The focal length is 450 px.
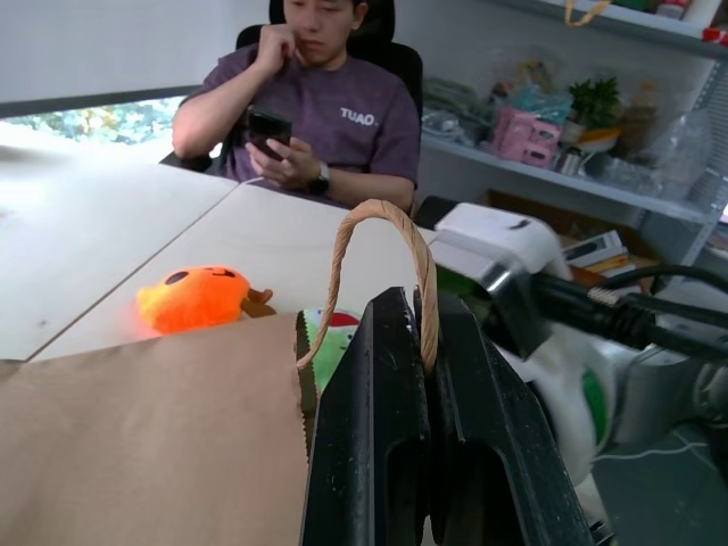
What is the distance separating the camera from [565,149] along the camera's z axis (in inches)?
56.83

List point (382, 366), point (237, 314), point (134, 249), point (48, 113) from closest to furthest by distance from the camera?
point (382, 366)
point (237, 314)
point (134, 249)
point (48, 113)

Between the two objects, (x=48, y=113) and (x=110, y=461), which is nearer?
(x=110, y=461)

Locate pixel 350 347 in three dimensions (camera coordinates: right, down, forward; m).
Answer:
(-0.002, 0.012, 0.073)

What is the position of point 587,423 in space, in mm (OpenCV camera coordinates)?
(88, 59, 176)

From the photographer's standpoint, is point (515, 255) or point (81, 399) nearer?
point (515, 255)

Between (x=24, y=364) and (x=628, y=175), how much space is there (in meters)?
1.57

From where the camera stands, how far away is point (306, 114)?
972 millimetres

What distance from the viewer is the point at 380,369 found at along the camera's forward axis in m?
0.07

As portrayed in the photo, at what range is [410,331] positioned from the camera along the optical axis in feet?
0.24

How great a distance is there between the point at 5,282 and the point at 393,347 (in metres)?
0.41

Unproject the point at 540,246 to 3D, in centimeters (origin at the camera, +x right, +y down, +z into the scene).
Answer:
(6.2, -1.0, 15.7)

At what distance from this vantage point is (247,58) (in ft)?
3.31

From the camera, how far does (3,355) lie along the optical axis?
0.29 m

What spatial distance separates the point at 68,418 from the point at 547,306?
0.25 metres

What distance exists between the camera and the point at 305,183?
88.8cm

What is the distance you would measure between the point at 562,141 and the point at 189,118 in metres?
1.16

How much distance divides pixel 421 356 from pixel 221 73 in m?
1.09

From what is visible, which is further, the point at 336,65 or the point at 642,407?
the point at 336,65

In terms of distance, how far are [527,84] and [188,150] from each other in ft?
3.36

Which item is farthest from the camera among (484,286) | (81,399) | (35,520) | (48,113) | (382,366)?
(48,113)

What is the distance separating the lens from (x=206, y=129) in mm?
966

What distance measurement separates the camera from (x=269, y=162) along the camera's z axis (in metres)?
0.85
